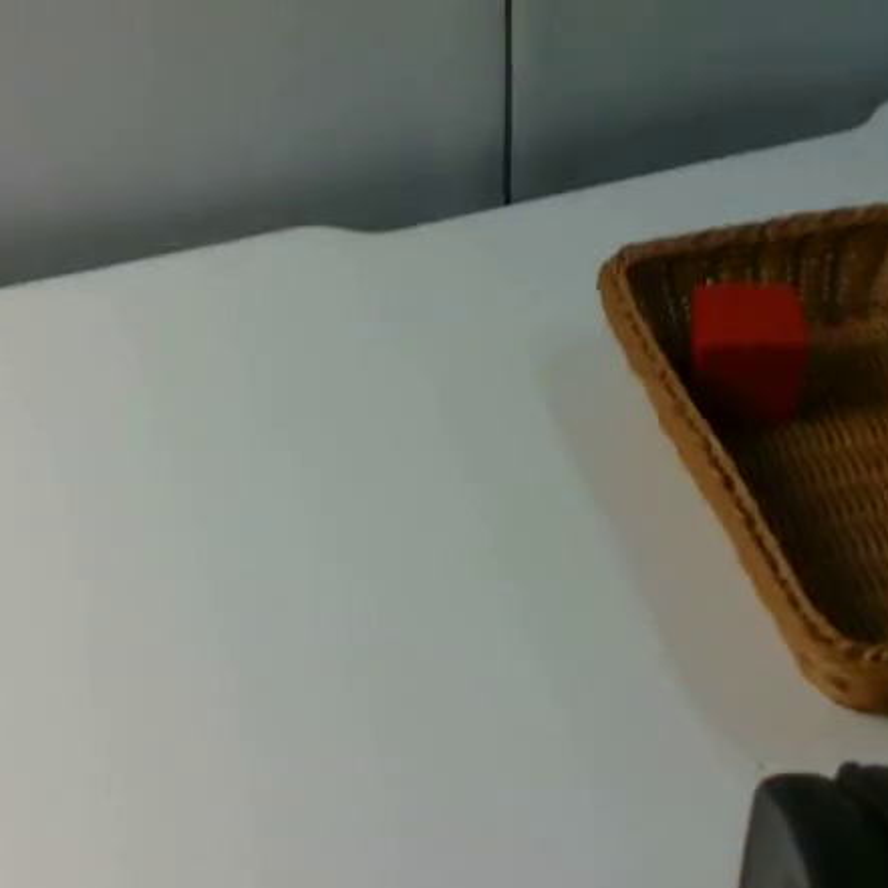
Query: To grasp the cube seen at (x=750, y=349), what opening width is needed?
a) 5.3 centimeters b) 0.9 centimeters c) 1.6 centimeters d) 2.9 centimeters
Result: a)
